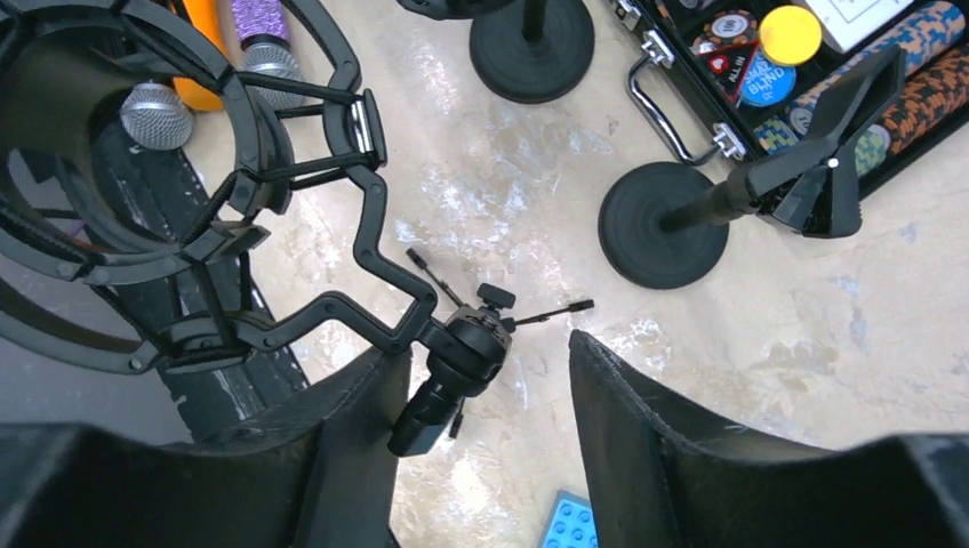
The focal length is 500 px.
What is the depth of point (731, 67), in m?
0.414
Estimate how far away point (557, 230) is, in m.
0.437
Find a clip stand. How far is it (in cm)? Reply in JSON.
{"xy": [667, 211], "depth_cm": 41.5}
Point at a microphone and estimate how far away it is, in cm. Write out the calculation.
Position in the image: (155, 114)
Endpoints: (134, 140), (177, 97)
Apparent size = √((177 − 134)² + (140 − 97)²) = 61 px
Actual size ≈ 5.0 cm
Distance = focal length × actual size / apparent size = 500 × 5.0 / 61 = 41.0 cm
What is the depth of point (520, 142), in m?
0.440
